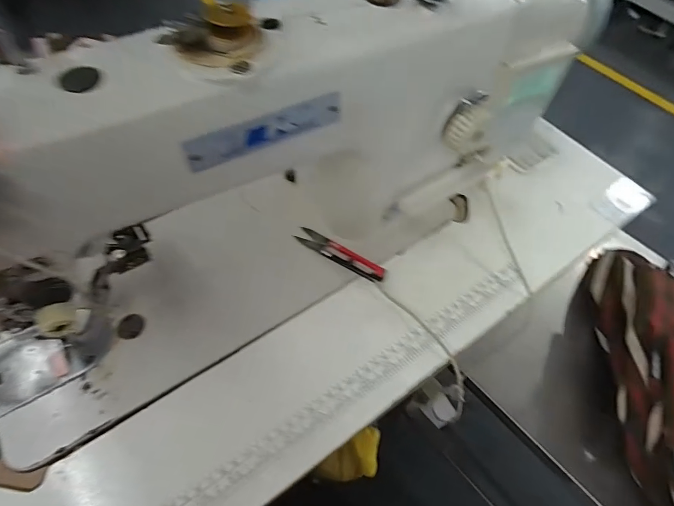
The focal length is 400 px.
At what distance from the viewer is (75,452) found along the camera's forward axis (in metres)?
0.30

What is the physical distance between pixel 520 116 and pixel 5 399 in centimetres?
51.6

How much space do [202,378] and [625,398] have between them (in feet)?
1.77

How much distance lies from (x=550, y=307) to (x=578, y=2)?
0.53m

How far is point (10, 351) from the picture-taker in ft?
1.12

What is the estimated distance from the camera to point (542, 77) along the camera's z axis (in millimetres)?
366

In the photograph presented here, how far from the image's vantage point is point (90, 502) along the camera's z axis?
289 millimetres

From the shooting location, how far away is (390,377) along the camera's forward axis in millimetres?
346

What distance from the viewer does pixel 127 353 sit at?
1.146 ft

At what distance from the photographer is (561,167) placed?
1.649 ft

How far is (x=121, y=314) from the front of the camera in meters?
0.36

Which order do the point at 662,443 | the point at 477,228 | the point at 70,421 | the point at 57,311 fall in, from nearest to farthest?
the point at 57,311, the point at 70,421, the point at 477,228, the point at 662,443

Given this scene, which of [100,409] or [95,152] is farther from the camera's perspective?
[100,409]

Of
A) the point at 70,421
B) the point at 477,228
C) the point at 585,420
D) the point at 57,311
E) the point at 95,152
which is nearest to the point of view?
the point at 57,311

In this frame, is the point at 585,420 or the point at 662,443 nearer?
the point at 662,443

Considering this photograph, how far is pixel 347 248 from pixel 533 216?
0.22 metres

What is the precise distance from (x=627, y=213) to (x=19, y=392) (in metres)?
0.63

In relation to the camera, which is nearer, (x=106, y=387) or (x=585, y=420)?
(x=106, y=387)

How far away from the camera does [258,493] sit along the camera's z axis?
0.29 metres

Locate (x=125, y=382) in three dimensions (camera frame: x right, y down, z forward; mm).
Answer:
(-178, 109, 336)

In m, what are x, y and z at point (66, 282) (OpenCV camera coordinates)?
(-0.166, 0.018, 0.246)

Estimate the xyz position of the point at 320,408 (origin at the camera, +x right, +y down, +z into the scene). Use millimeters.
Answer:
(-14, 127, 326)

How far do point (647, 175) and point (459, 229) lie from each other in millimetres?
1619
